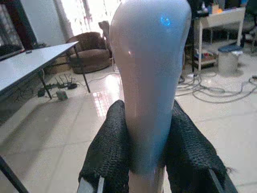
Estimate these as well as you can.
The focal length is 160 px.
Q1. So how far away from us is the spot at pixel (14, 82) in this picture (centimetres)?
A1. 85.2 cm.

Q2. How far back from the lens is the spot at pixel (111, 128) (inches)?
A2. 2.6 in.

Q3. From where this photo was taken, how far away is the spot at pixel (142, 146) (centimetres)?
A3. 7.0 cm.

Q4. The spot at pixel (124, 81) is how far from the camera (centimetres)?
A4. 6.3 cm.

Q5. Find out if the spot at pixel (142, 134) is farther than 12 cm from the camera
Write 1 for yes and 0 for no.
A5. 0

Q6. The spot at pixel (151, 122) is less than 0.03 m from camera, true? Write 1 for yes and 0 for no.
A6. 0

